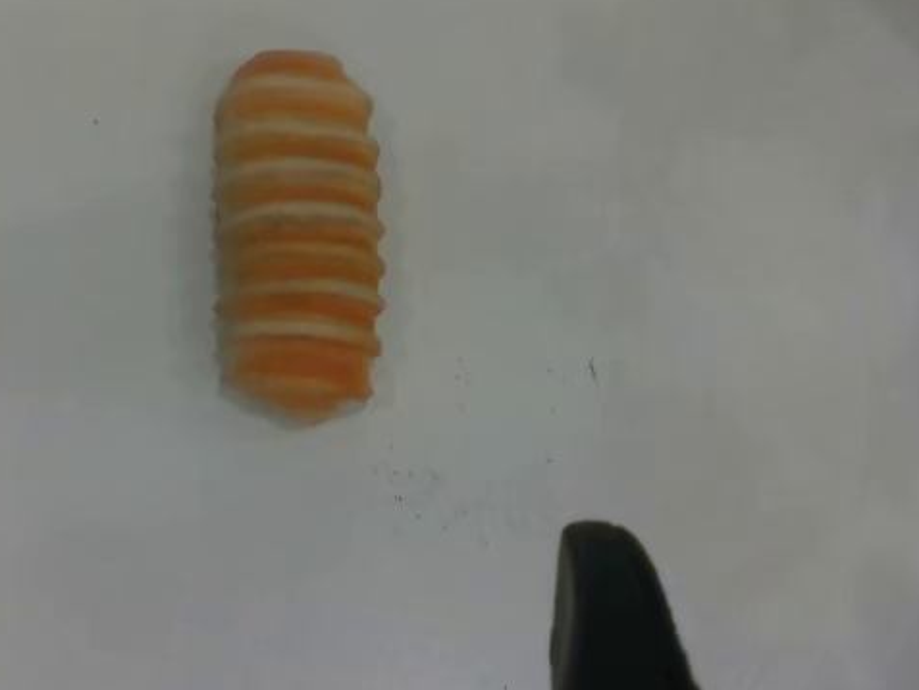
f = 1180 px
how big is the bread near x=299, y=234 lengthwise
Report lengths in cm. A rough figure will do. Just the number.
14
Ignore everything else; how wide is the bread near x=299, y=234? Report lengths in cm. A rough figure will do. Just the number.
6
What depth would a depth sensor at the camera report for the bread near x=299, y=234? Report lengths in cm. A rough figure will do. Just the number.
40
